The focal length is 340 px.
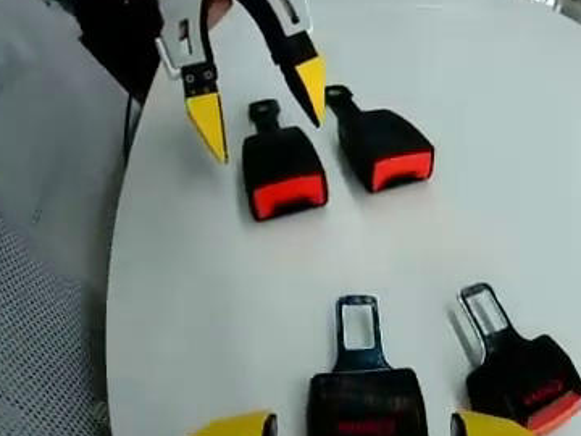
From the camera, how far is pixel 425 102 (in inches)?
12.35

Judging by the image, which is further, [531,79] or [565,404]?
[531,79]

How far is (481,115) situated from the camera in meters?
0.30

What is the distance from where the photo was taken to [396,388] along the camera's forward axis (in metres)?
0.12

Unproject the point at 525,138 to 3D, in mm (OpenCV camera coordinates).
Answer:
(221, -88, 271)

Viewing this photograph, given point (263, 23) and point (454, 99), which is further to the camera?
point (454, 99)

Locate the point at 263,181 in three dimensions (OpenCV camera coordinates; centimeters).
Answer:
(-1.6, -2.2, 20.5)

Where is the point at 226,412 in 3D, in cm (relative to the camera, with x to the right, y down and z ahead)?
(-3.4, 9.1, 14.4)

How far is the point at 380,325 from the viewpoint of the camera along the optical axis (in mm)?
165

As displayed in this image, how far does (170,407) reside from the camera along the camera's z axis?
148 millimetres

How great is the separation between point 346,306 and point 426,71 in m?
0.32

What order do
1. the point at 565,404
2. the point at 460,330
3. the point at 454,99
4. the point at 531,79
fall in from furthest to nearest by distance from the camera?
the point at 531,79 > the point at 454,99 > the point at 460,330 > the point at 565,404

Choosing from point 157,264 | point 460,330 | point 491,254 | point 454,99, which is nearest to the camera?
point 460,330

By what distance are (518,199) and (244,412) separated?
0.23 metres

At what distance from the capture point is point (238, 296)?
0.619ft

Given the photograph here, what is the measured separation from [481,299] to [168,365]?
0.579 ft

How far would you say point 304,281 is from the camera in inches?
7.47

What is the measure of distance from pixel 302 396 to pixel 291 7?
22.3 centimetres

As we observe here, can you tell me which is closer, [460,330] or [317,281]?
[460,330]

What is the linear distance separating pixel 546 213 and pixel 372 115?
6.01 inches

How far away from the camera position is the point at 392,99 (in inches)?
12.57

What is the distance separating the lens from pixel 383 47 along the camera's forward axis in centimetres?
42.0

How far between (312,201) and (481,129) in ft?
0.62
